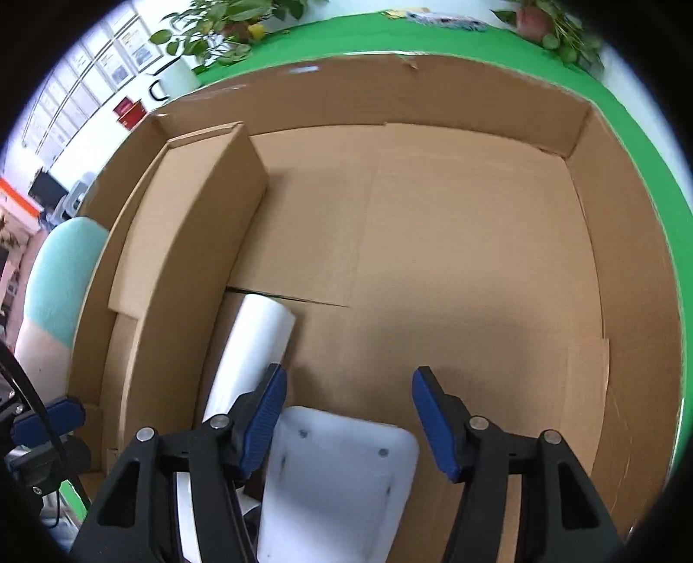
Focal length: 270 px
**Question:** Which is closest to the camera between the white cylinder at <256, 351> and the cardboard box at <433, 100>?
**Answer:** The white cylinder

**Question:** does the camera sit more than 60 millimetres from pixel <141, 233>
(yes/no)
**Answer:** Yes

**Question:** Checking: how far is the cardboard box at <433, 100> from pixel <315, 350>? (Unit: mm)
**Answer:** 214 millimetres

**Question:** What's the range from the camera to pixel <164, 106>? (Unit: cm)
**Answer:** 18.8 centimetres

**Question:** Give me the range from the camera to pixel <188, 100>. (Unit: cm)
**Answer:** 18.6 centimetres

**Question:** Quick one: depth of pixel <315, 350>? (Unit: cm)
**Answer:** 13.9 centimetres

